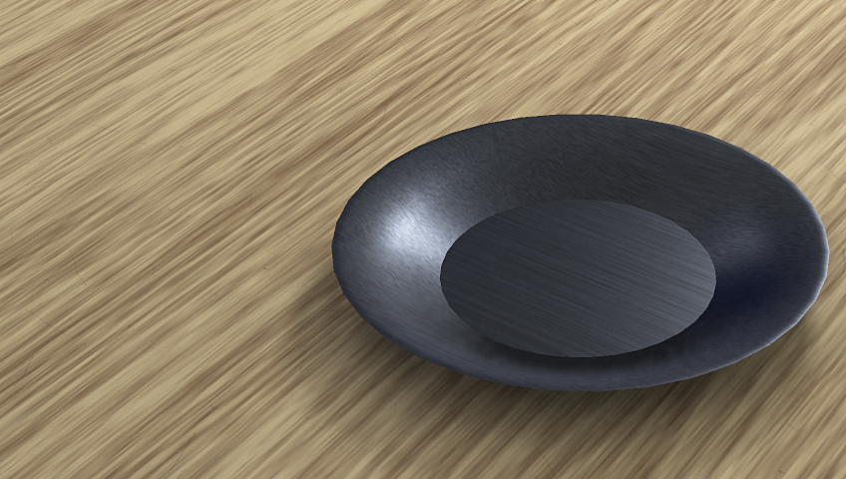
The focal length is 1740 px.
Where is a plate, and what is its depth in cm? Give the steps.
Location: (580, 252)
Opposite edges: (332, 252), (829, 252)
Size in pixels = 829 - 332 = 497 px
Actual size ≈ 17.2 cm
Depth = focal length * actual size / size in pixels = 1740 * 17.2 / 497 = 60.2 cm
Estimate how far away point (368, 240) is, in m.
0.624
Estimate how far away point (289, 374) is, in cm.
58.7
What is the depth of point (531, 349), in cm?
58.7
